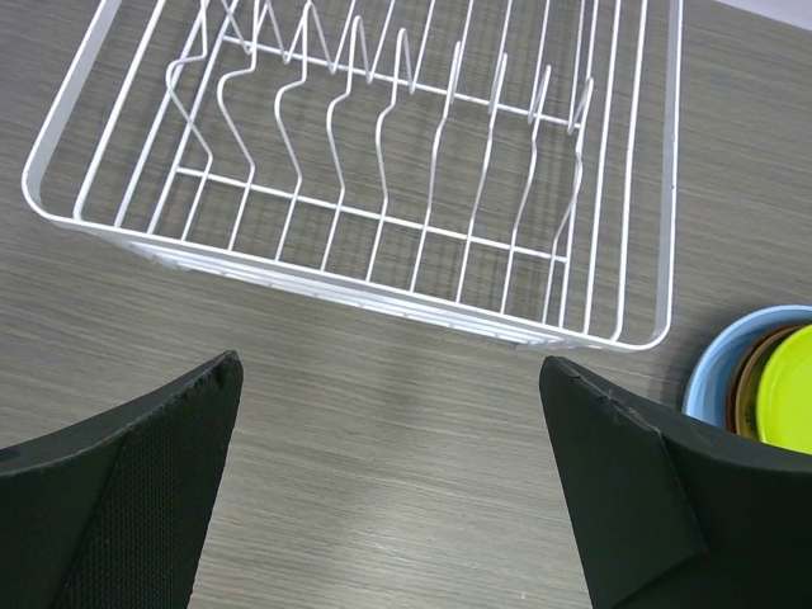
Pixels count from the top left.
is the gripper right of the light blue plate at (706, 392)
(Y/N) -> N
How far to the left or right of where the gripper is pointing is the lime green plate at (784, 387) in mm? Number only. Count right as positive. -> +263
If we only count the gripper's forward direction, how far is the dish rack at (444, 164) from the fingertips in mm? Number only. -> 240
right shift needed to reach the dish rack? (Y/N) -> Y
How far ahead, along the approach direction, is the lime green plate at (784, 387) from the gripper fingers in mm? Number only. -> 90
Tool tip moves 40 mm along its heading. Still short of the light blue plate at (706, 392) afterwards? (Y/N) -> Y
